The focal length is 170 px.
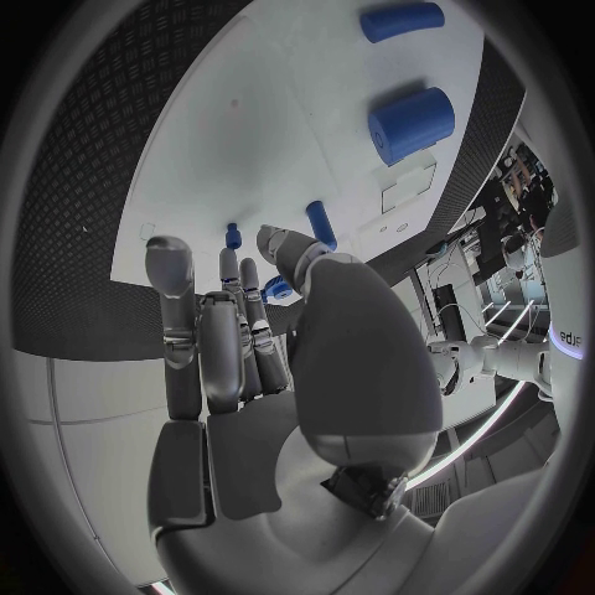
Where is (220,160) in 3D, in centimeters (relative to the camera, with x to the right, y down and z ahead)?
(-4.6, -6.6, 8.3)

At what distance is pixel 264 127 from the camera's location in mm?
76

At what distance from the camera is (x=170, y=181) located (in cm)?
7.9

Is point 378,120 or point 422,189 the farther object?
point 422,189

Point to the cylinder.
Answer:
(410, 124)

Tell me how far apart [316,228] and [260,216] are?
0.166 ft

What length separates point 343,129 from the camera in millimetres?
96

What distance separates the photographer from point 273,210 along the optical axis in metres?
0.140

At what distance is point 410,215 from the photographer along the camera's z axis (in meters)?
0.229

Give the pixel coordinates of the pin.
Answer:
(402, 20)

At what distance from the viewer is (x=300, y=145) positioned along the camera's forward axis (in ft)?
0.307

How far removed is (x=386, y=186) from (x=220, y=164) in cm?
15.0

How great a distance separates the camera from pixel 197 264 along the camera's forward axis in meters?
0.167

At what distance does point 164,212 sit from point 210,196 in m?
0.037

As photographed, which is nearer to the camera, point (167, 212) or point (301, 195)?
point (167, 212)

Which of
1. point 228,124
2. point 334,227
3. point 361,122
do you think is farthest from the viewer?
point 334,227

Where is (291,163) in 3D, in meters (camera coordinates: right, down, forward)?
(-0.002, -0.075, 0.104)

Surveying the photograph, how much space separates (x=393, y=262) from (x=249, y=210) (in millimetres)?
547

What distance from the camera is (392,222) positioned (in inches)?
9.20
